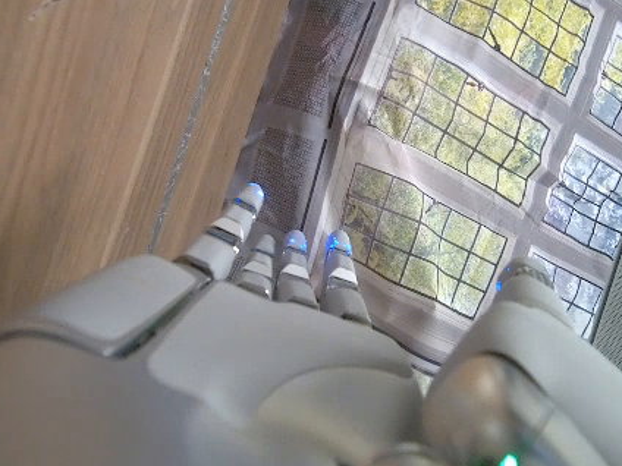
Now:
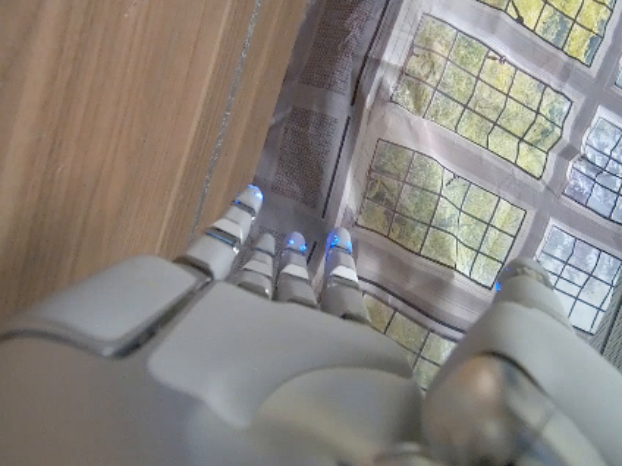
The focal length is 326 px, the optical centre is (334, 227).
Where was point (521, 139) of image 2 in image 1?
[500, 166]
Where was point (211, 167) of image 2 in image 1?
[168, 194]
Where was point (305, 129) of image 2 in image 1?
[280, 151]
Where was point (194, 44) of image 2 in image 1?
[139, 58]
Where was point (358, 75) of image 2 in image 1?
[335, 97]
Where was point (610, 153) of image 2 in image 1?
[587, 180]
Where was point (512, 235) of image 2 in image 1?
[493, 263]
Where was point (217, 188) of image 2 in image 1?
[177, 216]
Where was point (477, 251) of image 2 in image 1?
[459, 280]
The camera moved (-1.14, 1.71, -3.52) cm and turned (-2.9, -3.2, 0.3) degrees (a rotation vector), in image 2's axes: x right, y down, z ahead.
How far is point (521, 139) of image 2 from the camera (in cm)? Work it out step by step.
In image 1: (500, 166)
Lens distortion: small, but non-square pixels can throw off triangulation
Depth ~ 63.3 cm
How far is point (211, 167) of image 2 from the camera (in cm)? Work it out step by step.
In image 1: (168, 194)
Lens distortion: small
Corrected for the turn = (168, 194) rotated by (2.9, 3.2, -0.3) degrees = (189, 179)
Parallax in x = 189 - 211 = -22 px
Pixels from centre = 189 - 334 = -145 px
Depth = (focal length * move right - pixels from centre * move ahead) / parallax = (326 * (-1.14) - (-145) * (-3.52)) / (-22) = (-371.64 - 510.4) / (-22) = -882.04 / (-22) = 40.1 cm
